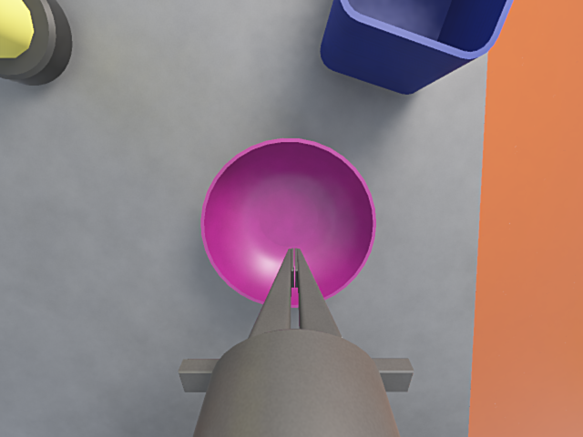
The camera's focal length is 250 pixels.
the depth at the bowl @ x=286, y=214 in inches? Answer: 10.5
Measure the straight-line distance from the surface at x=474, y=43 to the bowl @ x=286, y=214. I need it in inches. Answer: 8.1
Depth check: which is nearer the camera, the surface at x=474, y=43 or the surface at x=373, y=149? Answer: surface at x=474, y=43
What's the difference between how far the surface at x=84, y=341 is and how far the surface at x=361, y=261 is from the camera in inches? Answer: 2.6
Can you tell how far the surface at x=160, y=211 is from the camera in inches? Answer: 10.6
